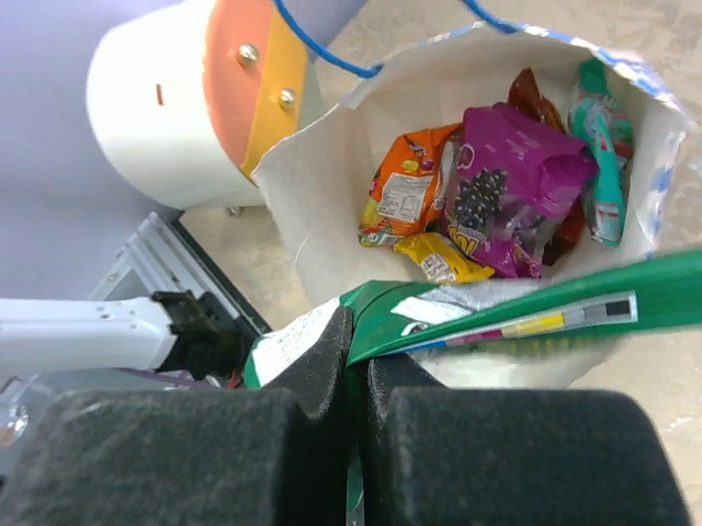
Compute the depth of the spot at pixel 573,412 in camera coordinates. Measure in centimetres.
3.3
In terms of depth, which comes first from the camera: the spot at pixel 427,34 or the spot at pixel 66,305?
spot at pixel 66,305
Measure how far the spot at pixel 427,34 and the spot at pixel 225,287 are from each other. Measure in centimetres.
47.6
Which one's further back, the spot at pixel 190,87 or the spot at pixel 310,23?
spot at pixel 310,23
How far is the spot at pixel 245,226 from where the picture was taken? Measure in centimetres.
65.0
